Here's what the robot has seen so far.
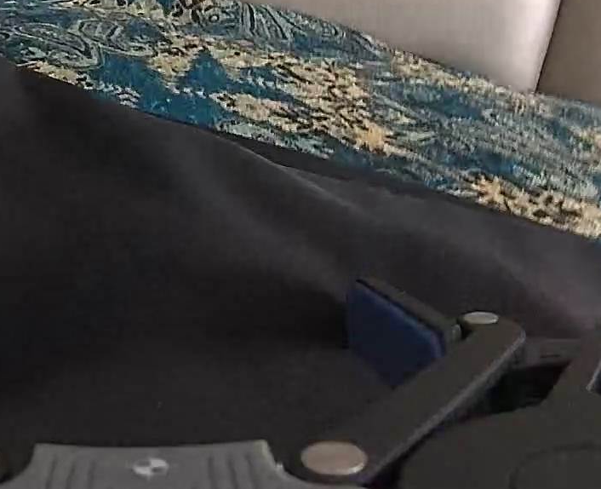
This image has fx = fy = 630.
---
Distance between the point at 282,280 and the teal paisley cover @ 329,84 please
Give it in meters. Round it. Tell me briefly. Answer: About 0.17m, straight-line.
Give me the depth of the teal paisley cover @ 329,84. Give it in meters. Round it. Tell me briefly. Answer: Roughly 0.31m.
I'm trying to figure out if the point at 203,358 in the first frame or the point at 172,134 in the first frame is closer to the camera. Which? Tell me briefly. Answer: I'd say the point at 203,358 in the first frame.
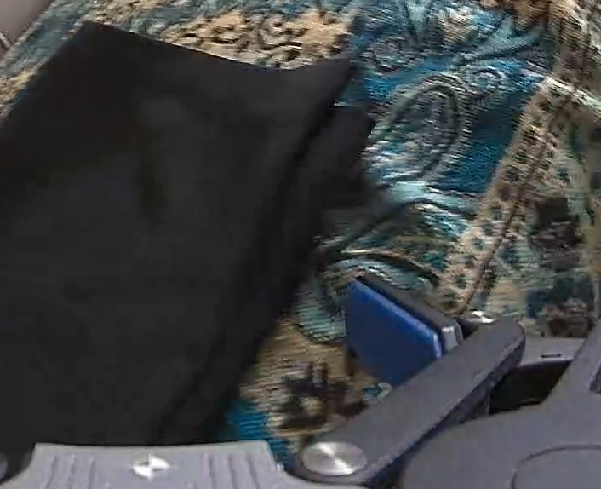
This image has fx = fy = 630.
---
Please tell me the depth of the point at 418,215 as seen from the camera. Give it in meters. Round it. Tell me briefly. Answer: It's about 0.17m away.
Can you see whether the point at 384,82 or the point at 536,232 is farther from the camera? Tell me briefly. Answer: Looks like the point at 384,82.
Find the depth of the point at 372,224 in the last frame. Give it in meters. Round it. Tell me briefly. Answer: It's about 0.17m away.
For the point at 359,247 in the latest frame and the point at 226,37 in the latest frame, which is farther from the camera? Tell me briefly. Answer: The point at 226,37 in the latest frame lies farther out.
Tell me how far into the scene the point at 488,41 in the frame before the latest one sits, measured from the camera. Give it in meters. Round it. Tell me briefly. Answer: Maybe 0.44m.
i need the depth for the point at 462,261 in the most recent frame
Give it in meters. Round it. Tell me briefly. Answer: 0.16m.
